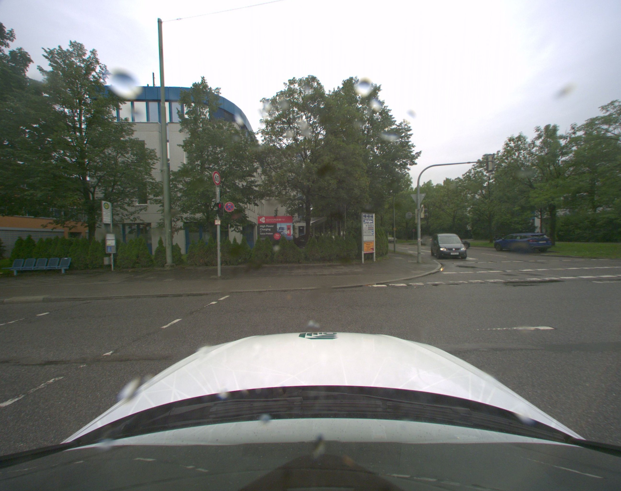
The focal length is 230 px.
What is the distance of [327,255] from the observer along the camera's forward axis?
12.9 meters

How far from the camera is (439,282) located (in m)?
8.08

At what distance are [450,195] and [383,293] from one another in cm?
3560

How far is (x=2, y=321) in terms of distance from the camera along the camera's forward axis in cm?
517

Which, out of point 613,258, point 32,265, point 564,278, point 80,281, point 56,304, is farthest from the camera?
point 613,258

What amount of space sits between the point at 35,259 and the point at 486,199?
134 feet

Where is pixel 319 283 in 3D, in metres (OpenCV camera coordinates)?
(0.15, 1.41, 8.32)

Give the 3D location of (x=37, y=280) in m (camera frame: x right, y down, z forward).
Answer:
(-12.29, 1.60, 10.28)

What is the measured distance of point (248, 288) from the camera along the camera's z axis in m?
7.88

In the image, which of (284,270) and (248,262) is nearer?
(284,270)

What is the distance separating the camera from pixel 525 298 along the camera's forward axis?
18.5ft

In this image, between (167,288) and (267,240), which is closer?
(167,288)

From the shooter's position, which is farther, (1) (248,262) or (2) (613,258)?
(2) (613,258)

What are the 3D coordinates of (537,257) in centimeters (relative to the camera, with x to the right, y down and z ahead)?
(1455, 88, 1516)

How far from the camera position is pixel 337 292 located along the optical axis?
23.2ft

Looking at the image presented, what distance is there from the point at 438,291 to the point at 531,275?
17.4ft

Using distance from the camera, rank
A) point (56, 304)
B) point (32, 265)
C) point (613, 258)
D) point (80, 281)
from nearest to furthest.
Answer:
point (56, 304) → point (80, 281) → point (32, 265) → point (613, 258)

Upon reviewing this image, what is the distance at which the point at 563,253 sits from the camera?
54.0ft

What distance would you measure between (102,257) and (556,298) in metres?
18.0

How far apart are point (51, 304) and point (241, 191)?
29.3 ft

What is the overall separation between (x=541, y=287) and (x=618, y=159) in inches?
564

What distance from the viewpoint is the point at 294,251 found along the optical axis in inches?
499

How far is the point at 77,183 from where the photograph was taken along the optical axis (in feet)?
40.9
